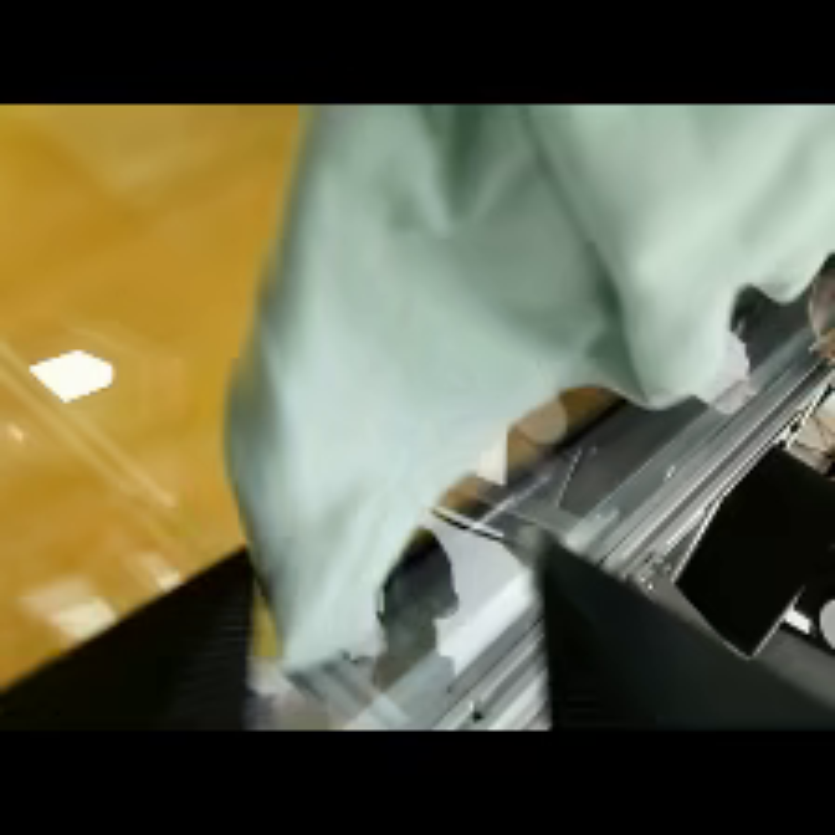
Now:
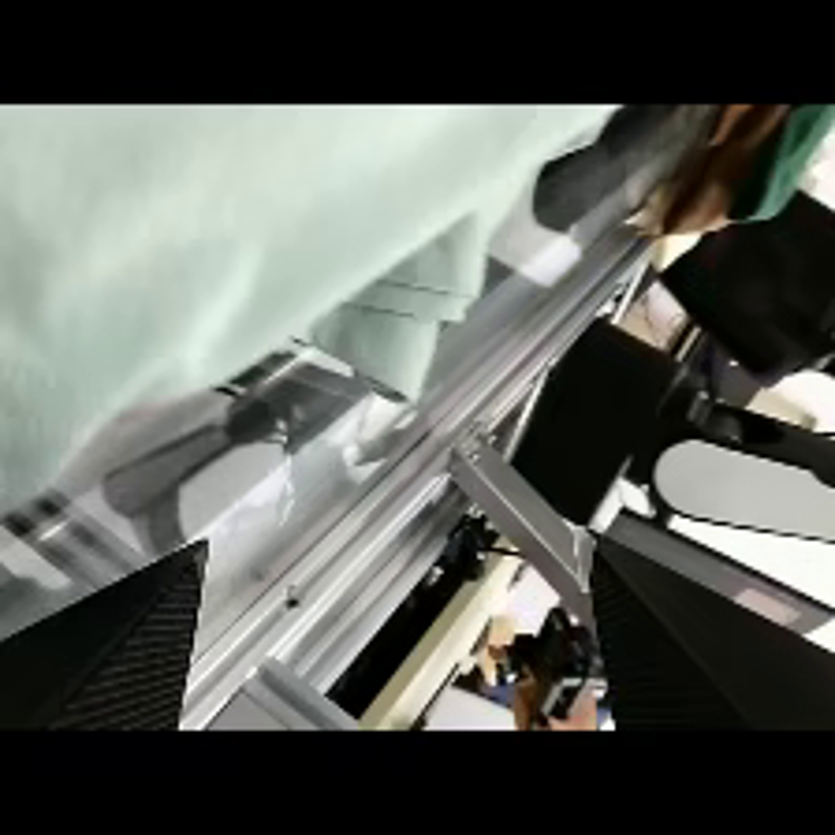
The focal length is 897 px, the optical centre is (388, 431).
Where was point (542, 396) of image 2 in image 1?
[712, 525]
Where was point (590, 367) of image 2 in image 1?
[766, 496]
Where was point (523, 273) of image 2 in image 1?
[704, 412]
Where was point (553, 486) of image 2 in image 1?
[722, 610]
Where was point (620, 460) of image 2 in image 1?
[793, 591]
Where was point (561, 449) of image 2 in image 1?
[732, 574]
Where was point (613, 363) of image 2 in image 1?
[790, 494]
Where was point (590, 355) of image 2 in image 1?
[766, 485]
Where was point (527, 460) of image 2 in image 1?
[696, 582]
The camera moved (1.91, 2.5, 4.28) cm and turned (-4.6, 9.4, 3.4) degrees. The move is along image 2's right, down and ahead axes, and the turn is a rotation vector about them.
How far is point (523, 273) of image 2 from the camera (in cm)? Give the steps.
Same point in image 1: (704, 412)
Lens distortion: small
With the camera's turn undone = (704, 412) rotated by (4.6, -9.4, -3.4) degrees = (544, 328)
Parallax in y = 328 − 273 = 55 px
Pixels from centre = 328 − 431 = -103 px
Depth = (focal length × move down − pixels from centre × move ahead) / parallax = (897 × 2.5 − (-103) × 4.28) / 55 = (2242.5 − (-440.84)) / 55 = 2683.34 / 55 = 48.8 cm
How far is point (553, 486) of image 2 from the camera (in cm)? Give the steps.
Same point in image 1: (722, 610)
Lens distortion: small
With the camera's turn undone = (722, 610) rotated by (4.6, -9.4, -3.4) degrees = (567, 515)
Parallax in y = 515 − 486 = 29 px
Pixels from centre = 515 − 431 = 84 px
Depth = (focal length × move down − pixels from centre × move ahead) / parallax = (897 × 2.5 − 84 × 4.28) / 29 = (2242.5 − 359.52) / 29 = 1882.98 / 29 = 64.9 cm
